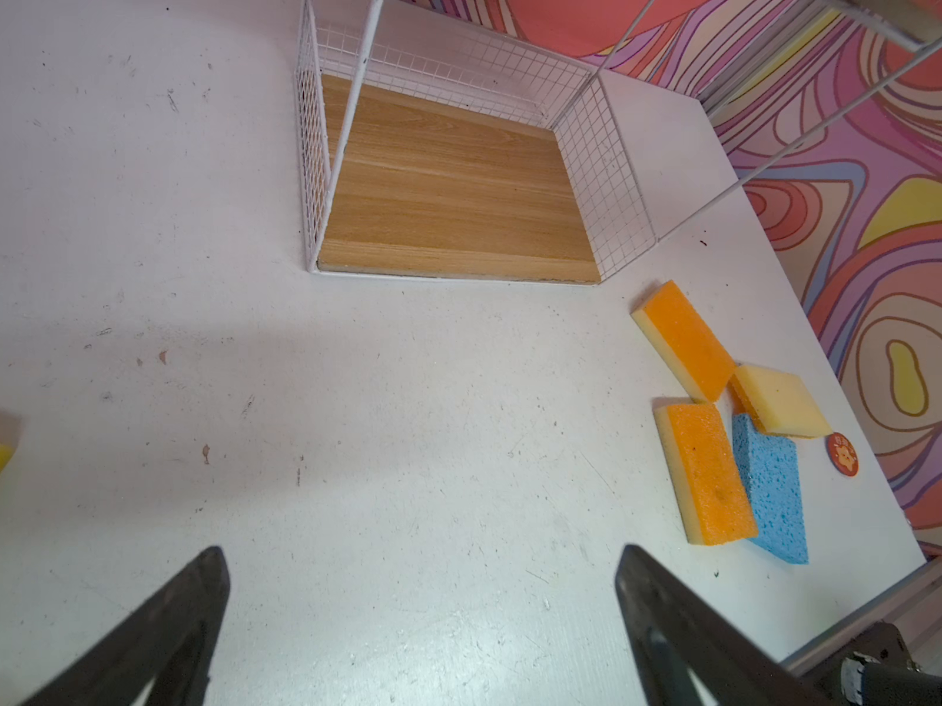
How far is the bright yellow foam sponge near [713, 503] beyond where the jaws currently end, along the gripper axis (inches)? No need to be exact.
=> Roughly 8 inches
Is the bright yellow foam sponge near [713, 503] positioned to the left or right of the gripper in this frame?
=> Right
